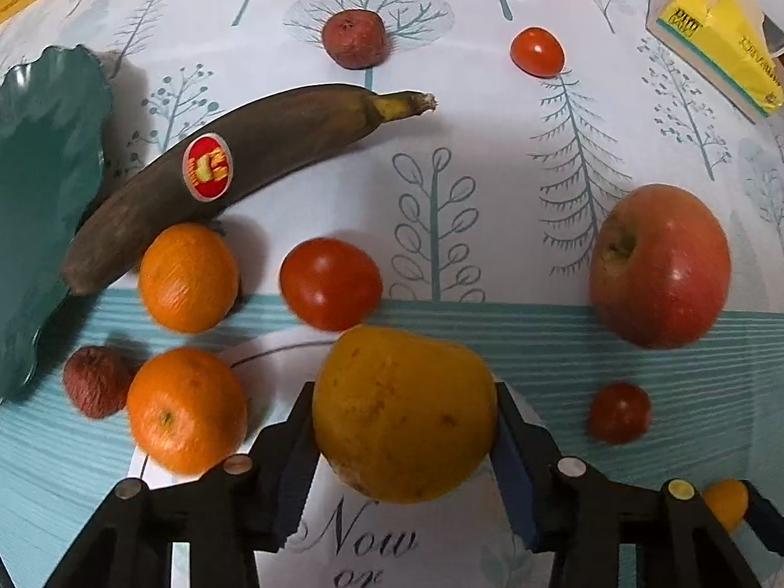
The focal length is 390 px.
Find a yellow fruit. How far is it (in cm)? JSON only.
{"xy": [402, 409], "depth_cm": 8.8}
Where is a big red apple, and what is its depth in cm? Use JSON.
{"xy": [660, 273], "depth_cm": 10.7}
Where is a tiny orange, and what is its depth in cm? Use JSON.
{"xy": [187, 409], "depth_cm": 10.4}
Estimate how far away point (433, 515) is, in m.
0.136
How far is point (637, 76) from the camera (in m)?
0.195
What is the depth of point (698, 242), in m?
0.102
